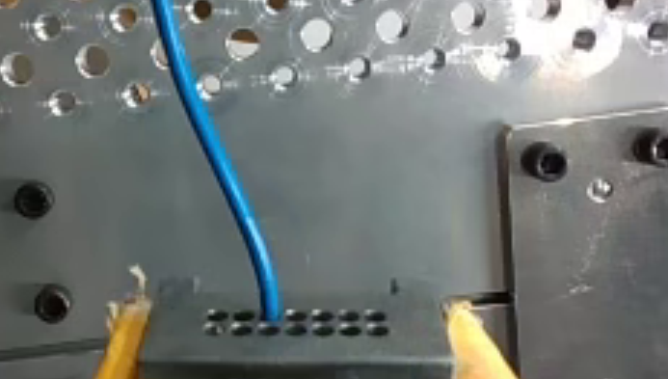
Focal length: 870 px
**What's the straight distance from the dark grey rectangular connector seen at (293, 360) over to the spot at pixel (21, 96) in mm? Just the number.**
151

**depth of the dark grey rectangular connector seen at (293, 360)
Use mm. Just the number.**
108

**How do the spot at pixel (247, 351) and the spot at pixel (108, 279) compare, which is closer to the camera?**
spot at pixel (247, 351)

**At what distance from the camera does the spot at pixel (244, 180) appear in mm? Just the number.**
239

